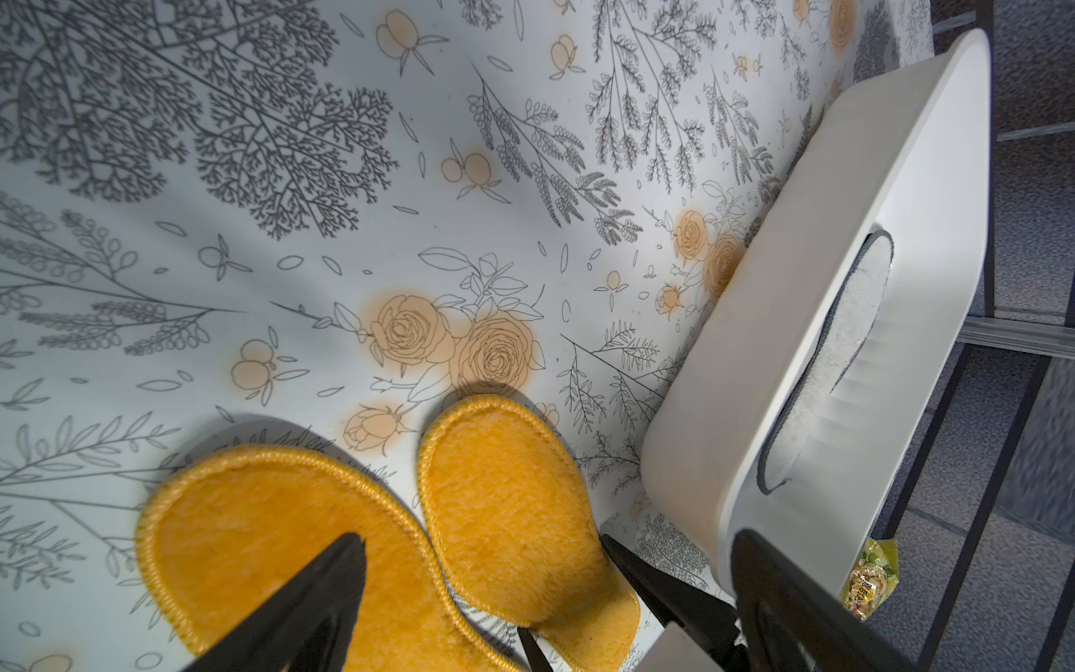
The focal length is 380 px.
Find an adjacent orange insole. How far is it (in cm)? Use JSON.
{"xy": [501, 491], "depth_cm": 18.5}
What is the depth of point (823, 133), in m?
0.258
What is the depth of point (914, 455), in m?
0.662
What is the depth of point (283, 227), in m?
0.123
